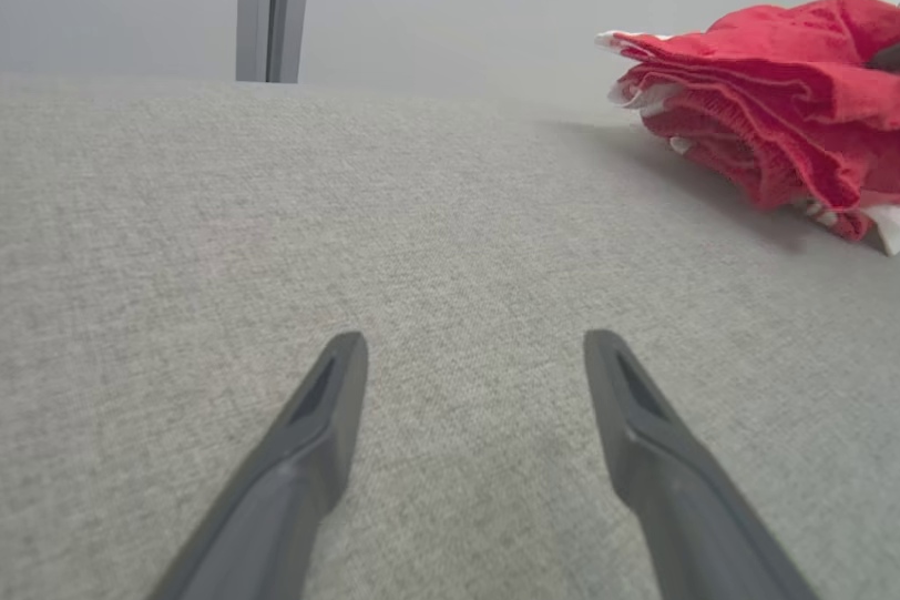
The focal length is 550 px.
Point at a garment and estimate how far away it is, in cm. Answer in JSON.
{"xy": [799, 105], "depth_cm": 25.3}
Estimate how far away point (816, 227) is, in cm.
31.1
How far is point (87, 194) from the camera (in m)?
0.144
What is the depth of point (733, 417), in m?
0.151
